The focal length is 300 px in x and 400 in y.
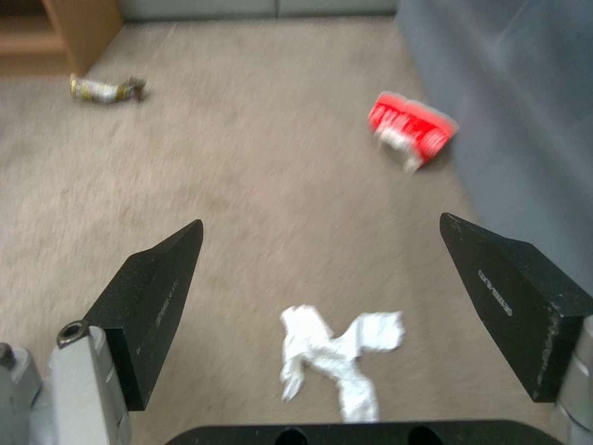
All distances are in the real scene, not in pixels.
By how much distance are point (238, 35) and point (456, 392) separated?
90.6 cm

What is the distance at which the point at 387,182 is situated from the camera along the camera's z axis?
1.832 feet

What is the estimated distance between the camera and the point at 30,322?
43.1 cm

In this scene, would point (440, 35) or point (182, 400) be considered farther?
point (440, 35)

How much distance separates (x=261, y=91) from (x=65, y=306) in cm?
52.4

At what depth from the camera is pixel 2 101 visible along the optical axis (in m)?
0.754

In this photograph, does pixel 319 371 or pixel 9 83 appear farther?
pixel 9 83

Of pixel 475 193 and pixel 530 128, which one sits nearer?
pixel 530 128

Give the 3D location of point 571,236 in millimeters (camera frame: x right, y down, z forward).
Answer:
(266, 12, 289)

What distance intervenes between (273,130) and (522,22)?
17.59 inches

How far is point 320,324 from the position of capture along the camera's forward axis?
40.5 cm

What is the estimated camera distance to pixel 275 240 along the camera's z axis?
0.491 m

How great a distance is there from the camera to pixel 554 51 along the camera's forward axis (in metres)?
0.283

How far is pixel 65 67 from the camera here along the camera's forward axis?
0.844 meters

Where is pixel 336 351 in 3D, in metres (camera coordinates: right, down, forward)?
(0.049, 0.126, 0.384)

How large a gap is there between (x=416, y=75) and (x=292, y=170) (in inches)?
16.50

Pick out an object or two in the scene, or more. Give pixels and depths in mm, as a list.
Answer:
- paper (340, 358): 379 mm

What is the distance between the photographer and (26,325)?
429 mm
